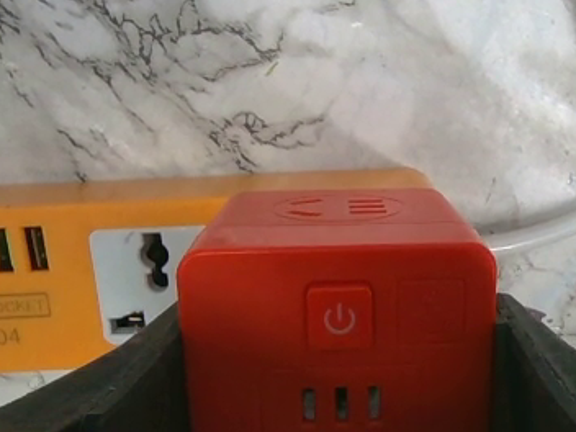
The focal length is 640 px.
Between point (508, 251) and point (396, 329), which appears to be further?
point (508, 251)

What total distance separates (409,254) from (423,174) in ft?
0.293

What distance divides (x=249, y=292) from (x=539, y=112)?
4.84 inches

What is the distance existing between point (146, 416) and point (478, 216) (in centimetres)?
13.3

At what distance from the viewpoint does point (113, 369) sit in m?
0.105

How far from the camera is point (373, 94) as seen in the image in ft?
0.646

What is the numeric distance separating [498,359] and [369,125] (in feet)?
0.321

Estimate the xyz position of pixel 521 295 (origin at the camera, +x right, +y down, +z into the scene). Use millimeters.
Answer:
(78, 27, 207)

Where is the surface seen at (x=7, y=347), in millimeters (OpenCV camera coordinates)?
(-79, 37, 193)

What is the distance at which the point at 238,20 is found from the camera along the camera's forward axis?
0.196m

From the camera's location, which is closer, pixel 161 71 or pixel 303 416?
pixel 303 416

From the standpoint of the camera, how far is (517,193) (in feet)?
0.654

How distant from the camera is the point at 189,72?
0.660 feet

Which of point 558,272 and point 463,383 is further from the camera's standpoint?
point 558,272

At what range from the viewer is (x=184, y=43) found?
0.654ft

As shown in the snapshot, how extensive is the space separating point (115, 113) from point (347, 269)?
0.389 ft

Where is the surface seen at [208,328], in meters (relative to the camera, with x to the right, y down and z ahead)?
(-0.014, 0.020, 0.119)

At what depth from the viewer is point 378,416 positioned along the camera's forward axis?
12.1 centimetres

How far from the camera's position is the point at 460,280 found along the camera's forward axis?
11.4 centimetres

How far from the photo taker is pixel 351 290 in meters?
0.115

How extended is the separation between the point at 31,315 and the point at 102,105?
0.214ft
